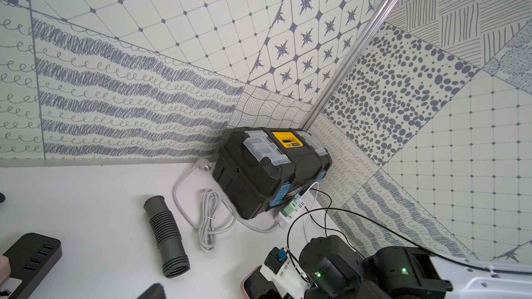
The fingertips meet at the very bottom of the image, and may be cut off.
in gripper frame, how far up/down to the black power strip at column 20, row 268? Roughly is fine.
down: 145 mm
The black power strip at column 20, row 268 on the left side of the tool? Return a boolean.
true
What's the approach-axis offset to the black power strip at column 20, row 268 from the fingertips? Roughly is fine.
138 mm
